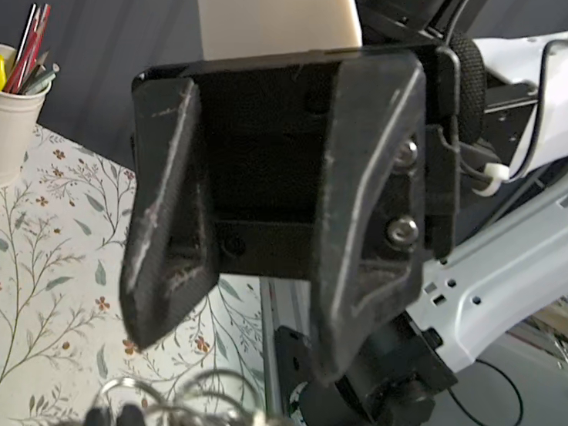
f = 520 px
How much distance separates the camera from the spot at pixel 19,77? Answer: About 0.461 meters
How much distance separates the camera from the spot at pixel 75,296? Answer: About 0.466 meters
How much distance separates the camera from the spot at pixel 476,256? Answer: About 0.458 meters
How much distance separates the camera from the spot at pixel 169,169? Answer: About 0.135 meters
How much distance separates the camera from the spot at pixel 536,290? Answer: About 0.449 meters
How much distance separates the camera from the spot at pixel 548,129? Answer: About 0.317 meters
